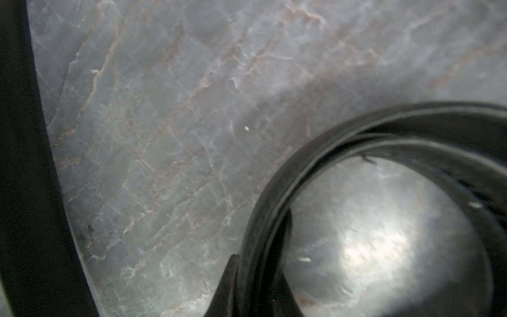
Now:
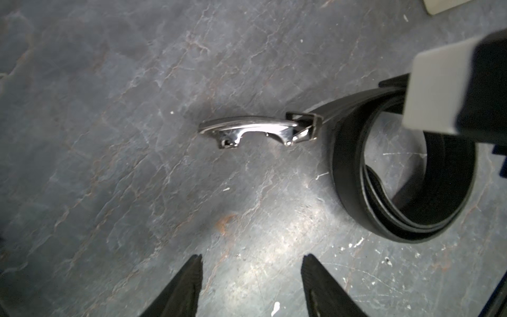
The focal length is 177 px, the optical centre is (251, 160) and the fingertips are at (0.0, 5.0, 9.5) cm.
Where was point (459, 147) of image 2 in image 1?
out of view
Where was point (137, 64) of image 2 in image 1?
[212, 53]
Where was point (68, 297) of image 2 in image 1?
[129, 301]
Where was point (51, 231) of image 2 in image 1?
[121, 236]
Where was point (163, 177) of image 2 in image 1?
[222, 215]
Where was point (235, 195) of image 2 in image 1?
[318, 273]
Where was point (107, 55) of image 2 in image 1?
[181, 42]
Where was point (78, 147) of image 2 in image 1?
[145, 158]
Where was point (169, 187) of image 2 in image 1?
[228, 230]
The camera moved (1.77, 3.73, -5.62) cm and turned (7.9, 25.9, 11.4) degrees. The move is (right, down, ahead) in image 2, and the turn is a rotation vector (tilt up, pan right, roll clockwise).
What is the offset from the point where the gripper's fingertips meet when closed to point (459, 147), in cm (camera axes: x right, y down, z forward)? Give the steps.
In image 1: out of view, so can't triangulate
Estimated depth ≈ 17.7 cm
Right of the camera = (x − centre x) × depth / focal length = (459 − 251) × 17.7 / 177 = 20.8 cm
Down from the camera = (y − centre y) × depth / focal length = (147 − 160) × 17.7 / 177 = -1.3 cm
Offset = (right, down, depth) − fingertips = (20.8, -1.3, 17.7) − (0.0, 5.0, 9.5) = (20.8, -6.3, 8.2) cm
Is that point where the fingertips would close? no
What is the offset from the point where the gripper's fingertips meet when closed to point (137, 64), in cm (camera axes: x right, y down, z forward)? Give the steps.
In image 1: (212, 53)
Lens distortion: small
With the camera's turn undone = (212, 53) rotated by (-7.9, -25.9, -11.4) degrees = (95, 81)
Shift in x = 95 − 137 = -42 px
Pixels from centre = 95 − 251 = -156 px
Depth = (focal length × move right − pixels from centre × move ahead) / shift = (177 × 1.77 − (-156) × (-5.62)) / (-42) = (313.29 − 876.72) / (-42) = -563.43 / (-42) = 13.4 cm
Right of the camera ≈ -8.7 cm
Down from the camera ≈ -6.8 cm
Offset = (right, down, depth) − fingertips = (-8.7, -6.8, 13.4) − (0.0, 5.0, 9.5) = (-8.7, -11.8, 3.9) cm
Is that point where the fingertips would close? no
